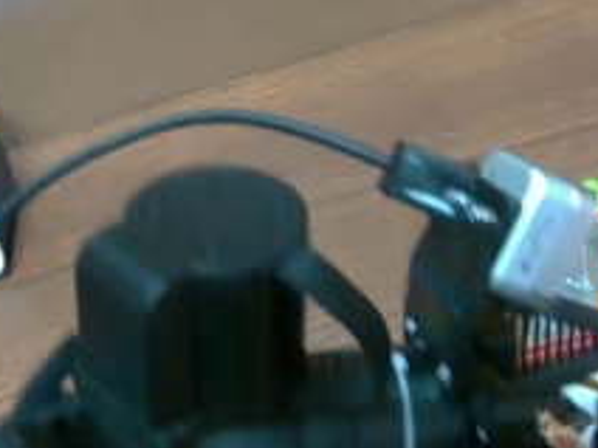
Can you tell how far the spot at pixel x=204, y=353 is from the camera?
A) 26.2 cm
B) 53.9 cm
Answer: A
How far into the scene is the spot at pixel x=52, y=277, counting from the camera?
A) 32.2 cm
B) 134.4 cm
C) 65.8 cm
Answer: C
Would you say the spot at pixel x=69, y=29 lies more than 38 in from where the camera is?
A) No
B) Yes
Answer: A
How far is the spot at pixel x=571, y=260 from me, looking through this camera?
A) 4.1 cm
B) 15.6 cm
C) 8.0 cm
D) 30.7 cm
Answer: D
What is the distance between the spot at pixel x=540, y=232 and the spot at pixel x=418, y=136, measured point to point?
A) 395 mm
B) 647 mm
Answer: A
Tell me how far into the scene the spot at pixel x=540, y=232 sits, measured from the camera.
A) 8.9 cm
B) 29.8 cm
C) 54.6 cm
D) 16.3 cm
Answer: B
